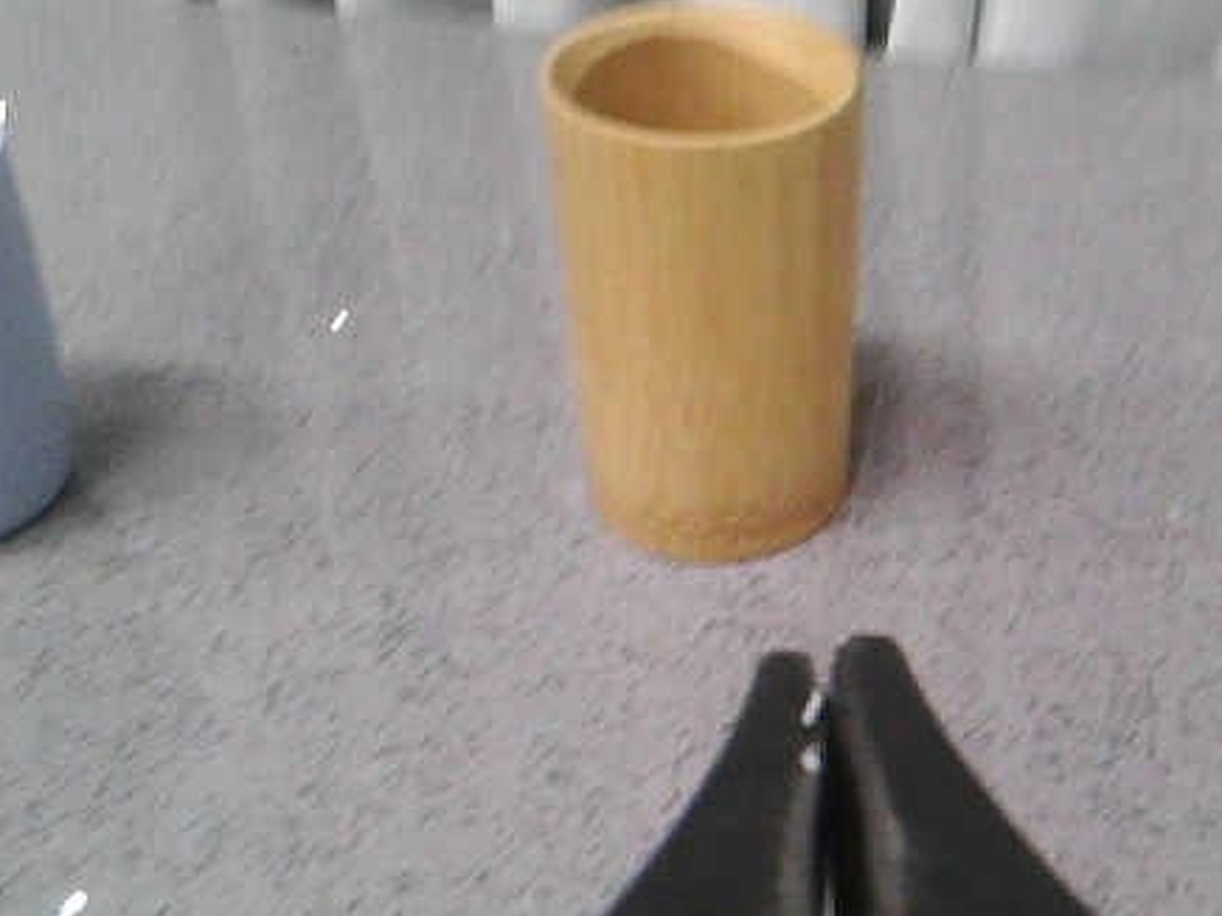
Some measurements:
A ruler laid along the bamboo holder at (x=709, y=271) would read about 5.9 in.
The span of the bamboo holder at (x=709, y=271) from edge to edge is 3.0 in.
